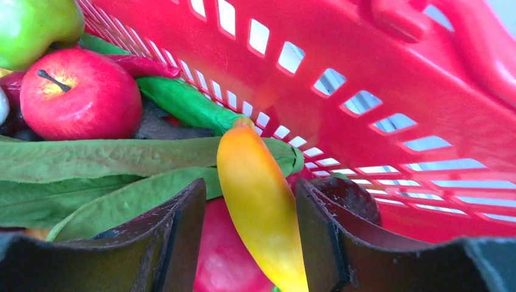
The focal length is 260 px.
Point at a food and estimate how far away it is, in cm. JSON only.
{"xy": [40, 24], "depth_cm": 17.0}
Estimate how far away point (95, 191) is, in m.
0.17
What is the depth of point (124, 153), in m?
0.17
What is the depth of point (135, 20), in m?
0.18
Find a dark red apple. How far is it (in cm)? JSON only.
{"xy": [80, 93], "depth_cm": 17.9}
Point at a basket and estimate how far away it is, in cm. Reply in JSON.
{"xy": [391, 100], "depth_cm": 9.4}
